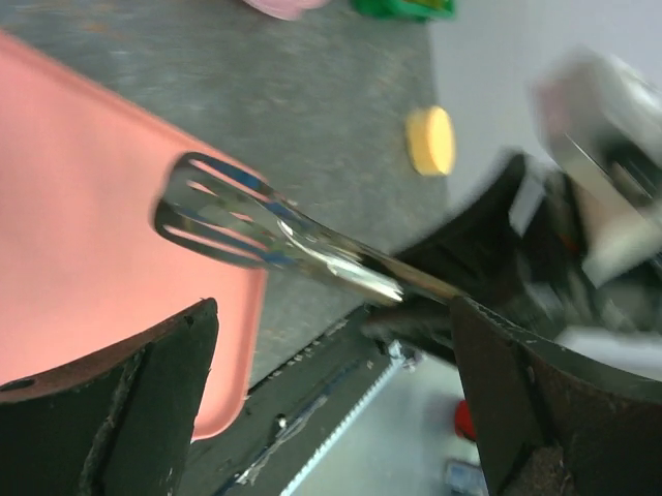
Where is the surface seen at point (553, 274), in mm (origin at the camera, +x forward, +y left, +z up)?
(163, -88, -10)

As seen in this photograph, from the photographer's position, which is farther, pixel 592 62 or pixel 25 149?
pixel 25 149

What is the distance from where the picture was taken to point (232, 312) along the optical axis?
347 millimetres

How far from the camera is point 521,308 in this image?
0.549 feet

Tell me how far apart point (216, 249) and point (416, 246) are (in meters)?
0.12

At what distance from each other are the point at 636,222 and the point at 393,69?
0.53 meters

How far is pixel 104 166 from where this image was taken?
0.26 meters

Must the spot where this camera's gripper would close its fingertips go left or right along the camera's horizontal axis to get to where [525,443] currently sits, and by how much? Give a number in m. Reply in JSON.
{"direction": "right", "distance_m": 0.043}

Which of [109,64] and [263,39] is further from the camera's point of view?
[263,39]

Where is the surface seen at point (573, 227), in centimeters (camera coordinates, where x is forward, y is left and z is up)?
(17.3, -10.2, 0.9)

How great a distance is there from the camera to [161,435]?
0.339 ft

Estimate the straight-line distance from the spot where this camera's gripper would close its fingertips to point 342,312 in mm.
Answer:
348

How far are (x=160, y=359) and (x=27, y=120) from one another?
0.20 meters

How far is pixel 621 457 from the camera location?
6.0cm

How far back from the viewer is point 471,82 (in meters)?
0.75

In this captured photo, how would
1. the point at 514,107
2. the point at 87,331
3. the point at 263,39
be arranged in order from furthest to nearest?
the point at 514,107, the point at 263,39, the point at 87,331

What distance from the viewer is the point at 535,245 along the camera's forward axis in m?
0.18

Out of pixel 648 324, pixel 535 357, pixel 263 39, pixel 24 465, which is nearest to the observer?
pixel 24 465

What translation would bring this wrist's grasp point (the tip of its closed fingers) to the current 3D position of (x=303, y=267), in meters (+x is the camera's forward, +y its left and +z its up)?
(0.050, 0.014, 0.011)

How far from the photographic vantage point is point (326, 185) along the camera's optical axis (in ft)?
1.53

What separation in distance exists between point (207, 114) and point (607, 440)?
33.7 cm

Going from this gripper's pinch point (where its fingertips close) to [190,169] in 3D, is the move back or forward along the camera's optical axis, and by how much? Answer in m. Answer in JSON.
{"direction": "forward", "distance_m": 0.023}

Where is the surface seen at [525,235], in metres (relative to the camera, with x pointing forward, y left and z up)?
(0.197, -0.092, 0.007)

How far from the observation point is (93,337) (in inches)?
10.01

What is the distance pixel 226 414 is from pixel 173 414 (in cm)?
24.6

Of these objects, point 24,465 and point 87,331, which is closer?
point 24,465

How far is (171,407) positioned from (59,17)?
25.7cm
